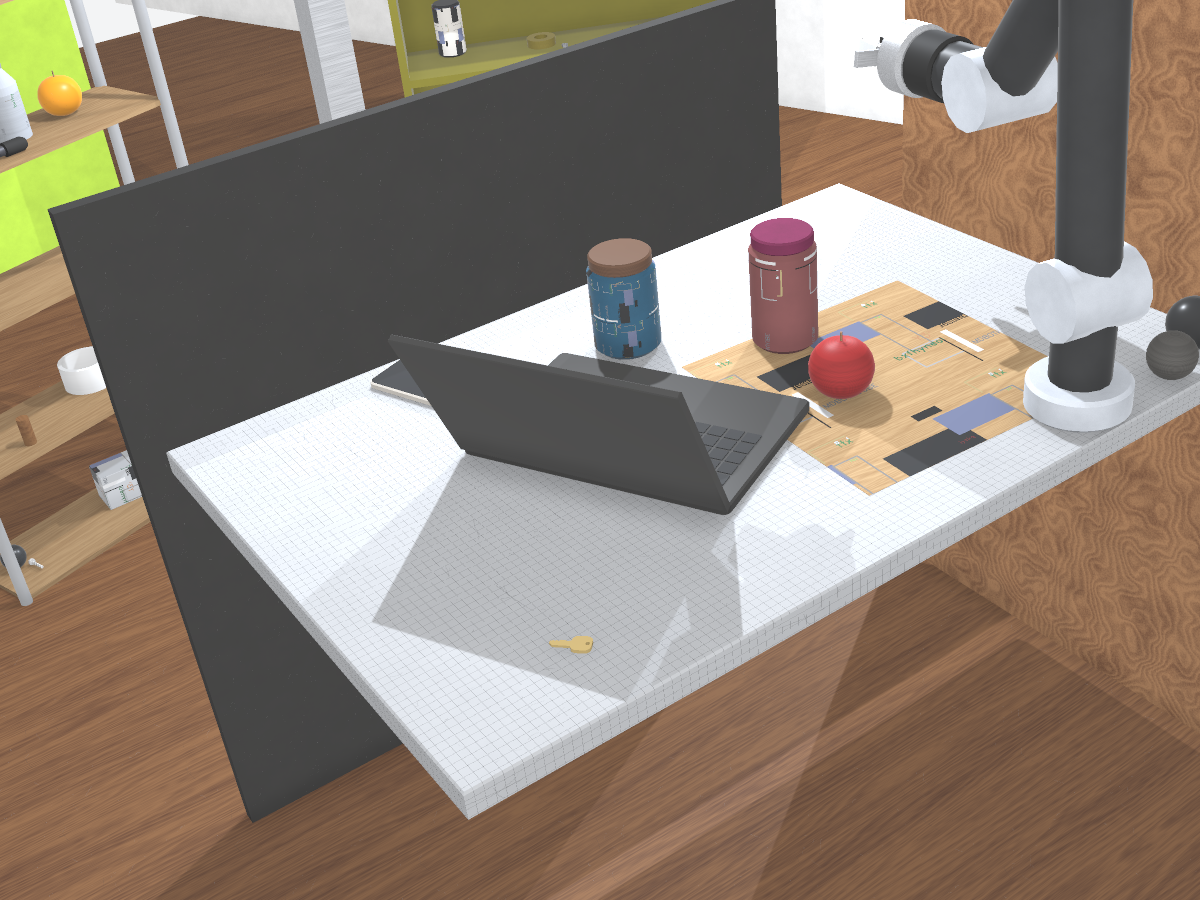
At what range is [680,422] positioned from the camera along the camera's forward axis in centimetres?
124.5

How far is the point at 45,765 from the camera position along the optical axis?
7.110 ft

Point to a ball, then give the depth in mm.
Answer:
(1172, 355), 1456 mm

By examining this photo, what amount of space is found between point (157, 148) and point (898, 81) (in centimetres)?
328.2

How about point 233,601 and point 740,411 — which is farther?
point 233,601

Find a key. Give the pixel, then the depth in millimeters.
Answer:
(575,644), 1229 millimeters

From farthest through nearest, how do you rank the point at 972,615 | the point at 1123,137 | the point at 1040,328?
the point at 972,615 → the point at 1040,328 → the point at 1123,137

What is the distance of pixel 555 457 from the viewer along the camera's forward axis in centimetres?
141.5

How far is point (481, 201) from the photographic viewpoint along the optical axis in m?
1.825

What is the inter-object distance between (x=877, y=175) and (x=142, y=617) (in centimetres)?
214.9

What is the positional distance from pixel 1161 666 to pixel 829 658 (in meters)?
0.468

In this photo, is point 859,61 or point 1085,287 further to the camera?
point 859,61

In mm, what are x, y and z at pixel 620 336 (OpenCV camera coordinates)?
(23, -126, 1611)

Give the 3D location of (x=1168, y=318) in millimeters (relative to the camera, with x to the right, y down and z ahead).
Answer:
(594, -137, 1520)

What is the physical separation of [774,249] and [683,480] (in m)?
0.329

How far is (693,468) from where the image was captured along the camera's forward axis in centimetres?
131.0

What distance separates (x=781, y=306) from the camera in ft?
5.149

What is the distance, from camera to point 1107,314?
1.362m

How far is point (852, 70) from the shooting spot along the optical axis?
155.53 inches
